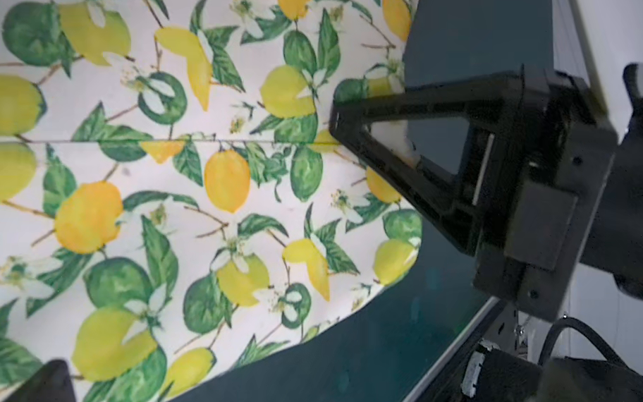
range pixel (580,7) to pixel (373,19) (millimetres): 103
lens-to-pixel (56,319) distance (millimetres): 168
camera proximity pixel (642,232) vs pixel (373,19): pixel (642,232)
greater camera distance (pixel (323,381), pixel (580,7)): pixel (323,381)
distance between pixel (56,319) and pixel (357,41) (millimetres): 169
